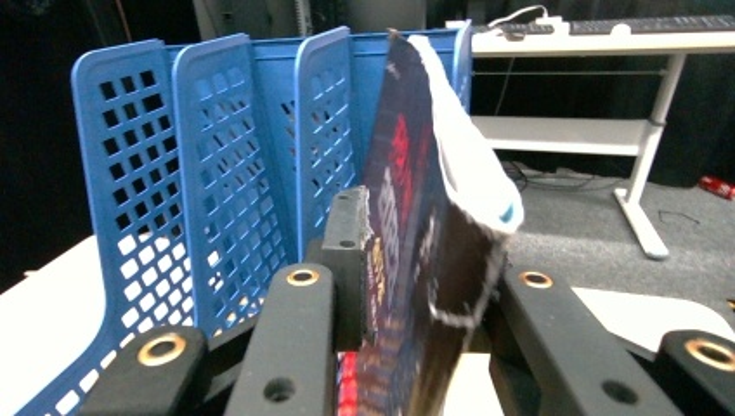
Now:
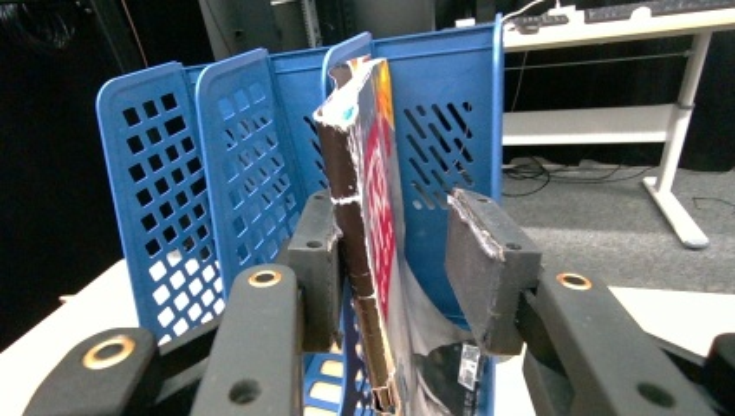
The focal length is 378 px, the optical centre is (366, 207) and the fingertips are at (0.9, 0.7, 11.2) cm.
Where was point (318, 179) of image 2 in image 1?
[292, 166]
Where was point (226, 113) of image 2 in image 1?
[203, 94]
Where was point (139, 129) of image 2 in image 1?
[115, 103]
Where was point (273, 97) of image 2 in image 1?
[251, 83]
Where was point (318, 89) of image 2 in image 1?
[293, 77]
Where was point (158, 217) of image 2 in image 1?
[130, 192]
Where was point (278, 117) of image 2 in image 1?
[255, 102]
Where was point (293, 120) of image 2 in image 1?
[270, 106]
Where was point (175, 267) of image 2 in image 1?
[145, 243]
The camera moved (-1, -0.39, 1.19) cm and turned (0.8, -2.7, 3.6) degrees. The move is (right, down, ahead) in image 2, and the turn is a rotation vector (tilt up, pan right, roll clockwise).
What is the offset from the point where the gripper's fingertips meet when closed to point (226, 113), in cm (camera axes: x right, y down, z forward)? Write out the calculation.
Same point in image 1: (203, 94)
Lens distortion: small
Without the rotation = (203, 94) rotated by (-0.8, 2.7, -3.6) degrees = (218, 111)
Disparity in x = 218 - 226 = -8 px, too small to triangulate
Estimated depth: about 24.8 cm
Right of the camera = (x - centre x) * depth / focal length = (226 - 366) * 24.8 / 378 = -9.2 cm
Down from the camera = (y - centre y) * depth / focal length = (113 - 207) * 24.8 / 378 = -6.2 cm
Offset = (right, down, depth) - fingertips = (-9.2, -6.2, 24.8) - (0.9, 0.7, 11.2) = (-10.1, -6.9, 13.6) cm
Between the fingers? no
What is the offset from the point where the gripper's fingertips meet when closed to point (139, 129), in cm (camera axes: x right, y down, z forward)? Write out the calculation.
Same point in image 1: (115, 103)
Lens distortion: small
Without the rotation = (115, 103) rotated by (-0.8, 2.7, -3.6) degrees = (135, 127)
Disparity in x = 135 - 139 = -4 px, too small to triangulate
Estimated depth: about 27.6 cm
Right of the camera: about -16.7 cm
Down from the camera: about -5.8 cm
Offset = (right, down, depth) - fingertips = (-16.7, -5.8, 27.6) - (0.9, 0.7, 11.2) = (-17.6, -6.5, 16.4) cm
Between the fingers? no
